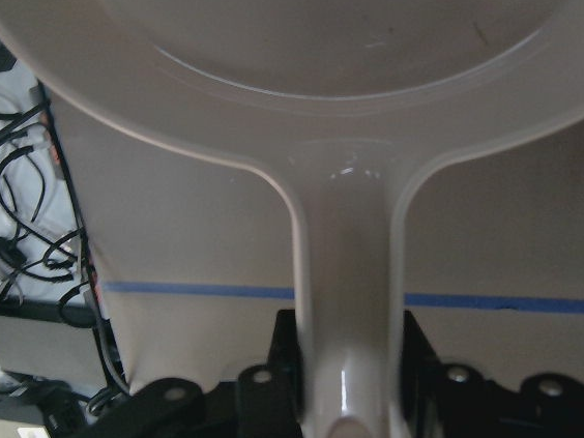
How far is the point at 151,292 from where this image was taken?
41.7 centimetres

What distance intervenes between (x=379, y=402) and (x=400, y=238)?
0.05m

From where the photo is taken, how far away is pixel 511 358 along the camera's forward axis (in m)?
0.33

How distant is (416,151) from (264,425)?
0.286 feet

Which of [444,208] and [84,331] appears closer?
[444,208]

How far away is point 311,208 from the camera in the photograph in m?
0.14

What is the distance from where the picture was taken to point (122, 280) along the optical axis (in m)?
0.42

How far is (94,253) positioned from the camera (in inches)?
16.60

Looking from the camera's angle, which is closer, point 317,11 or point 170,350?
point 317,11

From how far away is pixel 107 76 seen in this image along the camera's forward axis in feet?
0.51

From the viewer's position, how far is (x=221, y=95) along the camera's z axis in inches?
7.00

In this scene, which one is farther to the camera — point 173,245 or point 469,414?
point 173,245

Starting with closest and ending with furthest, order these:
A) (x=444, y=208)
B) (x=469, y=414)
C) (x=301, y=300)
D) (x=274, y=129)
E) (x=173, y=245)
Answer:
(x=469, y=414), (x=301, y=300), (x=274, y=129), (x=444, y=208), (x=173, y=245)

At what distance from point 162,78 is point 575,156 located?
0.758 feet

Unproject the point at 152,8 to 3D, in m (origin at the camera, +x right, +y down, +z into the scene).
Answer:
(-0.050, -0.076, 0.177)

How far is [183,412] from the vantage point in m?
0.10

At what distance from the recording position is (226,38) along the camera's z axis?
0.18 meters

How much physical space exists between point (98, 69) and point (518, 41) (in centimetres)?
14.1

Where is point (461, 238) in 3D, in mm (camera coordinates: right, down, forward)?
(110, 13, 310)

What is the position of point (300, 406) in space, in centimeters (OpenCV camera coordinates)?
(0.2, 5.3, 13.5)

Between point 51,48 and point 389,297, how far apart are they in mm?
123

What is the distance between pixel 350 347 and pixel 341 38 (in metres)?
0.11

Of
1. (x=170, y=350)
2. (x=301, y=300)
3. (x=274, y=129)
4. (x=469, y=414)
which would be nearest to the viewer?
(x=469, y=414)
